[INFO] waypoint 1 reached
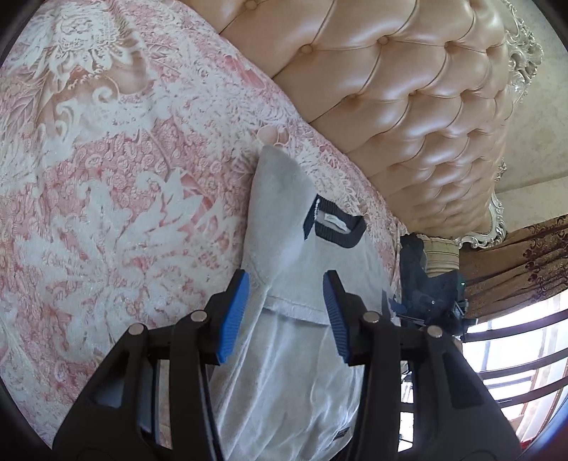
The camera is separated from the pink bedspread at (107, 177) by 0.105 m.
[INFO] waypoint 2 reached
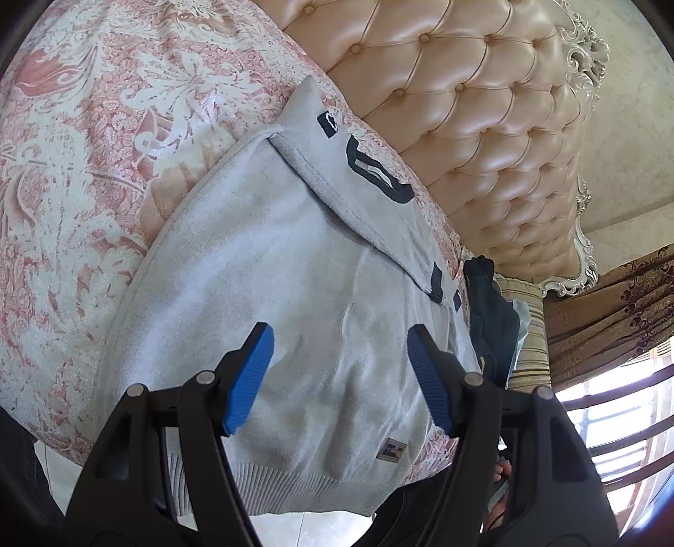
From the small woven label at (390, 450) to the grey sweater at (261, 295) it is 0.199 m.
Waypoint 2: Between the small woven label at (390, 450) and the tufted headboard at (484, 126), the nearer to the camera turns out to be the small woven label.
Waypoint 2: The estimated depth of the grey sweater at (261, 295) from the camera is 0.164 m.
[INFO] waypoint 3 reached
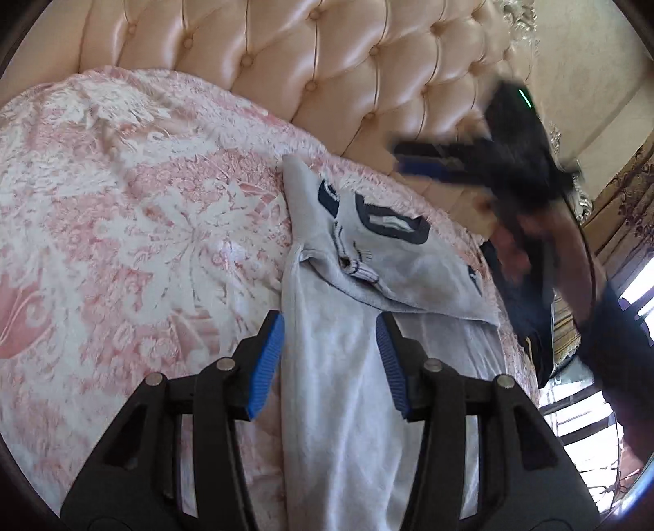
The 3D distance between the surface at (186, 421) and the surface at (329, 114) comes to 0.502 m.
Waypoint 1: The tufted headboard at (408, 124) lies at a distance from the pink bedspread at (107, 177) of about 0.527 m.
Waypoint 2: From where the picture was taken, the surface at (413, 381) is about 0.250 m away.
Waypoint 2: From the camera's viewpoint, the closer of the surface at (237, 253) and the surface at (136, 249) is the surface at (136, 249).
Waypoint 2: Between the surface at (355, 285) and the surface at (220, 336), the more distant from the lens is the surface at (355, 285).
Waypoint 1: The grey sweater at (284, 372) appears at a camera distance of 0.180 m.
